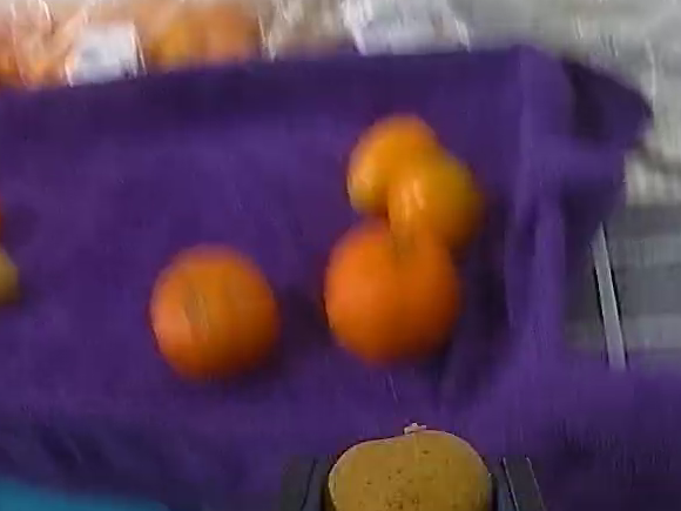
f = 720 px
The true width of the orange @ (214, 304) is 41 mm.
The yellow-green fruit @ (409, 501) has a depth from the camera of 106 mm.
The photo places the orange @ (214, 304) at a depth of 214 mm.
